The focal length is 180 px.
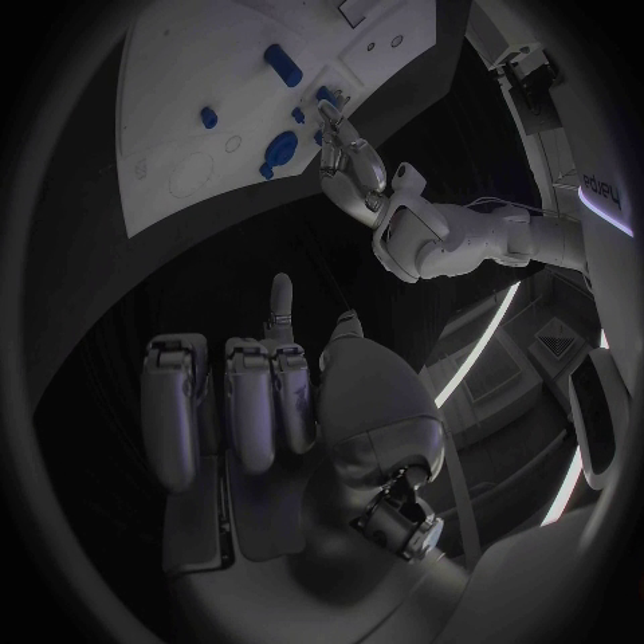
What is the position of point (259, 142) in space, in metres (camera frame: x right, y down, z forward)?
(-0.086, -0.209, 0.206)

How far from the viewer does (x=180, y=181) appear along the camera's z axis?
0.155 m

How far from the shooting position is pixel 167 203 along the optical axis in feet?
0.530

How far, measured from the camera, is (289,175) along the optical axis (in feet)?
1.190

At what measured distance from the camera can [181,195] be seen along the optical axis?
174mm

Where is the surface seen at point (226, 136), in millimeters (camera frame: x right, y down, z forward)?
(-110, -177, 154)

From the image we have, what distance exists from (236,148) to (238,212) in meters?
0.181

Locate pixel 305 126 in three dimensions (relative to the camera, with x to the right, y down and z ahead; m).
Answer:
(-0.022, -0.264, 0.237)

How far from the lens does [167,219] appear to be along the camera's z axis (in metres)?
0.190

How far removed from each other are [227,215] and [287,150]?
170 mm

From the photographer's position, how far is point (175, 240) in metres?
0.244

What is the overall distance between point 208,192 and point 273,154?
0.366 ft

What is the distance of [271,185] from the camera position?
0.357m

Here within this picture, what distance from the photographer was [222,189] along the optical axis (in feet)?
0.774

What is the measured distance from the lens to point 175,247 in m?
0.259

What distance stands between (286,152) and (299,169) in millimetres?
152

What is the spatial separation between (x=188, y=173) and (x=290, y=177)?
284 mm
